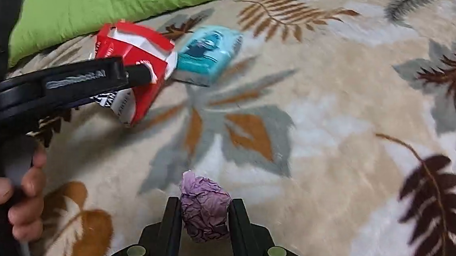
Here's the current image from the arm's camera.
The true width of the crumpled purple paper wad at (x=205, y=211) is 0.022 m.
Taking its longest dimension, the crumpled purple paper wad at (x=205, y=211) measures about 0.031 m.
